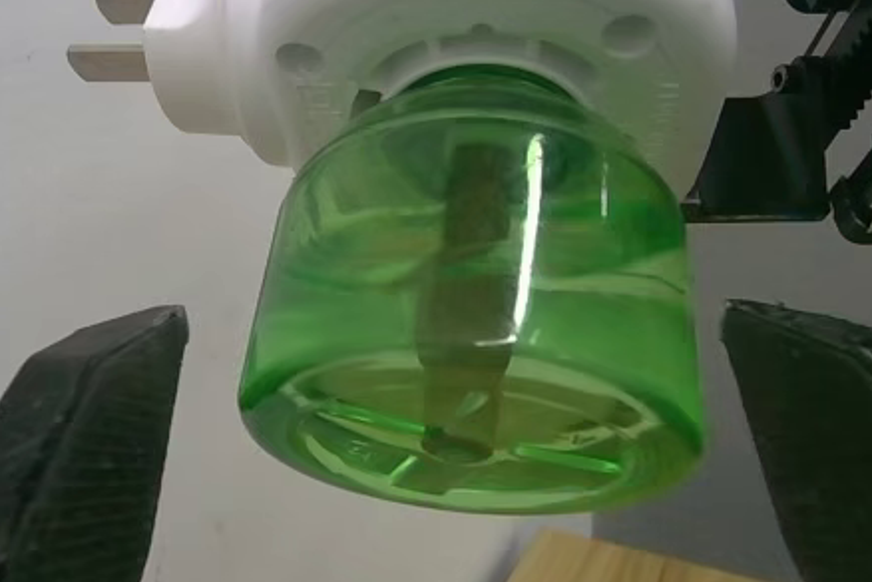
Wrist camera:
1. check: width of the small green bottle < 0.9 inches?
Nope
